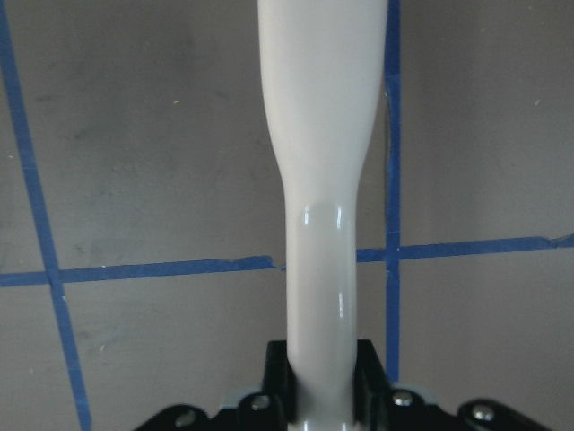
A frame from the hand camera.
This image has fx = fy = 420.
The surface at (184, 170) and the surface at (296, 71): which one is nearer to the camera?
the surface at (296, 71)

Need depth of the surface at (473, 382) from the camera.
~12.4 inches

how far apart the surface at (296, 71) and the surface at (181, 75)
~5.7 inches

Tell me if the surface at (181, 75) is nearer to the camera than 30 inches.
yes

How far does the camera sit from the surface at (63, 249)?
~11.3 inches

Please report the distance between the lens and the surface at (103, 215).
~11.0 inches

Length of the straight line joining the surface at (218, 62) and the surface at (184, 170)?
~2.8 inches

